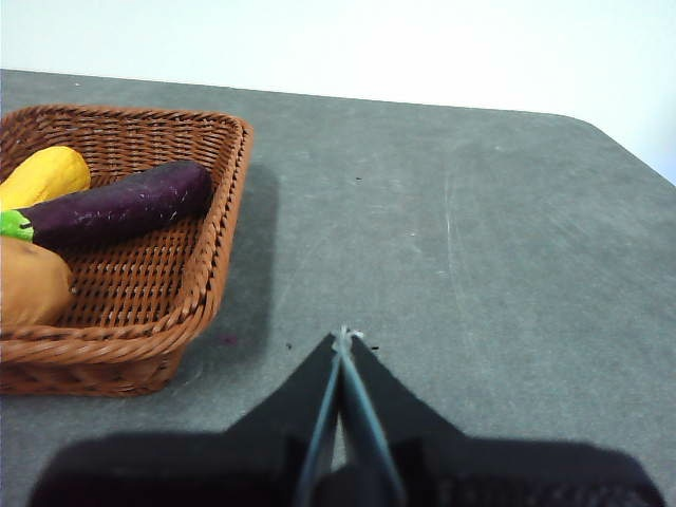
Can you tell if pixel (124, 89) is closer to the camera than pixel (34, 180)? Reply YES or NO.
Answer:
NO.
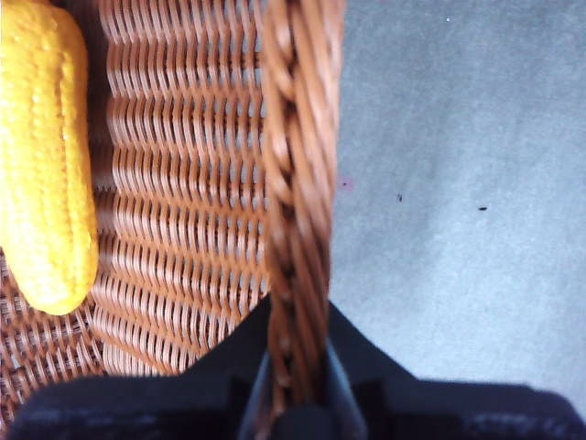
Can you tell if pixel (127, 288) is closer to the camera than pixel (234, 283)? Reply YES or NO.
Answer:
NO.
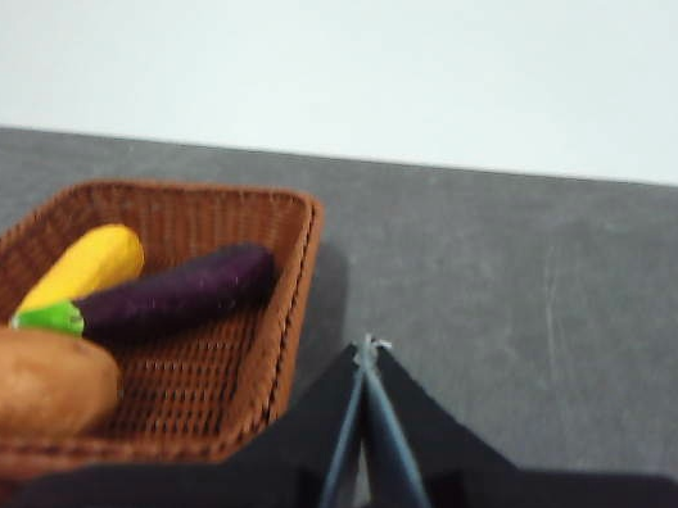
Can you tell if pixel (551, 334) is closer to the camera than pixel (161, 82)? Reply YES or NO.
Answer:
YES.
